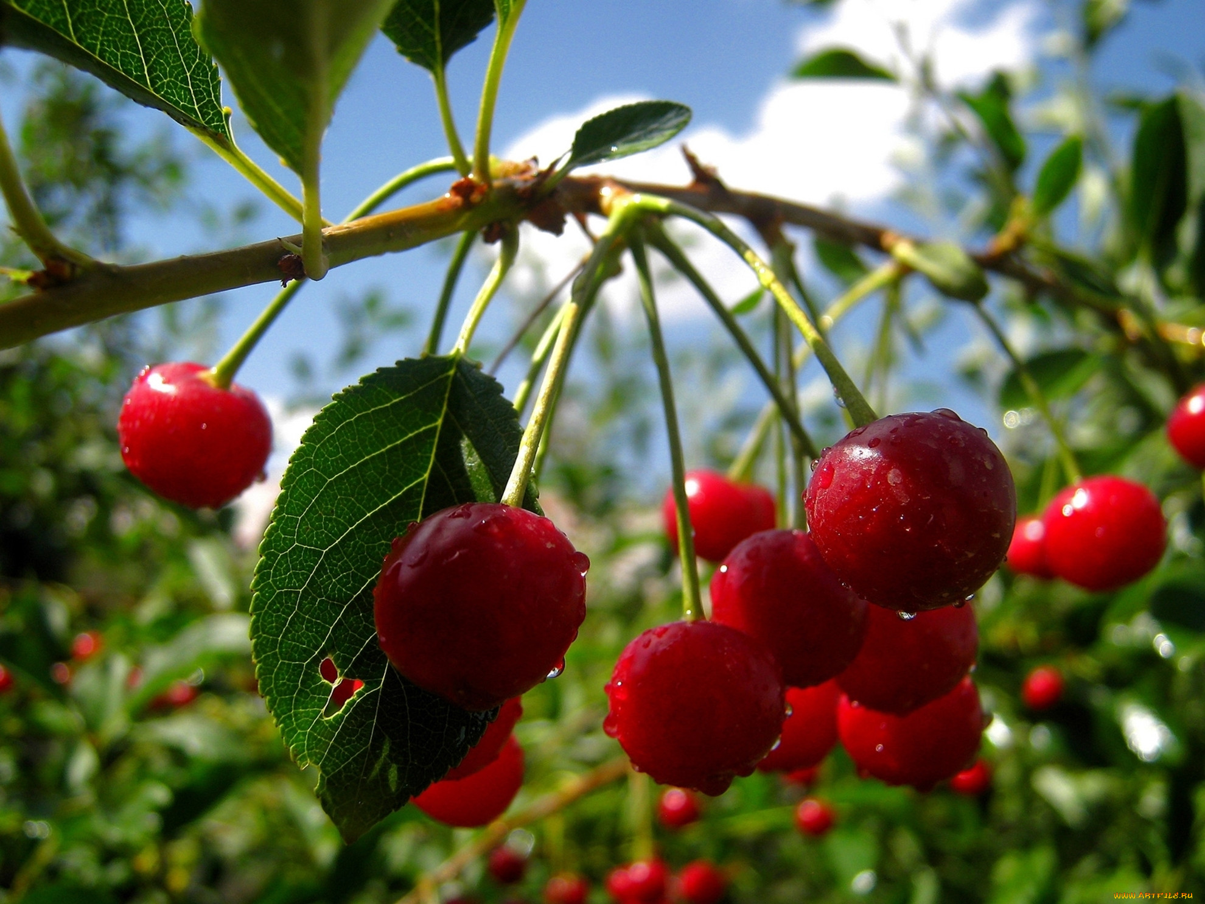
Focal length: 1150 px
Prompt: What's the distance from my viewpoint to the red cherry seen at (480,602)?
Response: Roughly 3.9 inches

Prompt: Estimate how far from the lens the green leaf seen at (341,567) is.
Response: Roughly 4.4 inches

Prompt: Depth of pixel (698,706) from the viewer?
Response: Roughly 4.5 inches

Prompt: The cherry stem seen at (675,442) — depth?
Response: Roughly 5.1 inches

Prompt: Tell me how far into the scene pixel (324,546) sits, measured from the camera.
Response: Roughly 4.3 inches

Prompt: Estimate the distance from the camera to pixel (355,464).
Response: Roughly 4.5 inches

